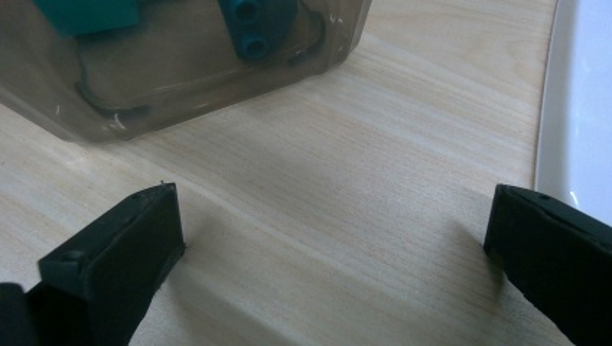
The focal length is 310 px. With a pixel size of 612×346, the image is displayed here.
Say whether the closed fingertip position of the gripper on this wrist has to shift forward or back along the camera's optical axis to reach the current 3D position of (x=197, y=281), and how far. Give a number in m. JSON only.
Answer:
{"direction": "back", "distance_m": 0.019}

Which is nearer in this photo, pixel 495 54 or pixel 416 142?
pixel 416 142

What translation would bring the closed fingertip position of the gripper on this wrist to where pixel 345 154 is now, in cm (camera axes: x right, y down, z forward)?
(0.6, -1.3, 0.1)

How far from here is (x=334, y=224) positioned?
10.2cm

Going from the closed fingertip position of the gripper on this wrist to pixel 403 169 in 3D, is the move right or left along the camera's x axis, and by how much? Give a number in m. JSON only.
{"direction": "right", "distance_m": 0.026}

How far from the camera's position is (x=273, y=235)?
0.100 meters

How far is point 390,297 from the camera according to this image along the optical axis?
91 mm

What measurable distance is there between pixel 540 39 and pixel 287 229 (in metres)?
0.141

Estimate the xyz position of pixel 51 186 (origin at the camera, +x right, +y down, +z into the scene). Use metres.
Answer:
(-0.088, 0.005, 0.108)

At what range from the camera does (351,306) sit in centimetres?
9.1

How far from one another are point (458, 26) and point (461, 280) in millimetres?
114

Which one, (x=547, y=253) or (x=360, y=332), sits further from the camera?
(x=360, y=332)

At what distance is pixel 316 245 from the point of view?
0.099m

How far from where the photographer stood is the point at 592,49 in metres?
0.125

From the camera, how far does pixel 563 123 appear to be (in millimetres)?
112

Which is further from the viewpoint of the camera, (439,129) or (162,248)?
(439,129)

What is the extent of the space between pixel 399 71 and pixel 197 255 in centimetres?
10.6

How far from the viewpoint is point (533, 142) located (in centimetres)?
11.5

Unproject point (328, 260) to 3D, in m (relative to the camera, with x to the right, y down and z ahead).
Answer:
(0.007, 0.027, 0.097)

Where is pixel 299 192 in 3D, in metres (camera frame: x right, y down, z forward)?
(-0.002, 0.007, 0.107)

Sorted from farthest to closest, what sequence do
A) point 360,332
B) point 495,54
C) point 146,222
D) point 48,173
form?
point 495,54, point 48,173, point 360,332, point 146,222

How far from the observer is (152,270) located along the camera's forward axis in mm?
67

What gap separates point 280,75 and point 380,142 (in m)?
0.049

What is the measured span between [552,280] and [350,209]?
54mm

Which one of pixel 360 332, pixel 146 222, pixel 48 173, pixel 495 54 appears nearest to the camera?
pixel 146 222

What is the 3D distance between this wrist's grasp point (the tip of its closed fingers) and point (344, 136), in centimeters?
2.1

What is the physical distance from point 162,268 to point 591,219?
0.093m
